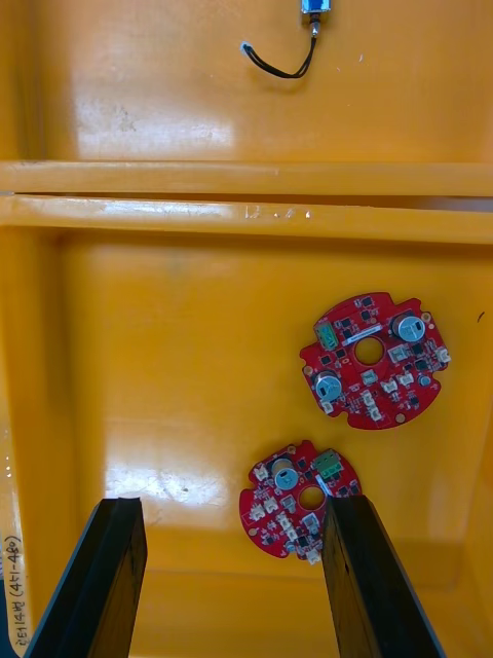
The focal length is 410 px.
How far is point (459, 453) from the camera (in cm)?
28.9
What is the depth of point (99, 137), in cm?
25.1
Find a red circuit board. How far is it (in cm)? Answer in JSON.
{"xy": [405, 380], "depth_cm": 26.0}
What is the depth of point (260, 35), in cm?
23.5
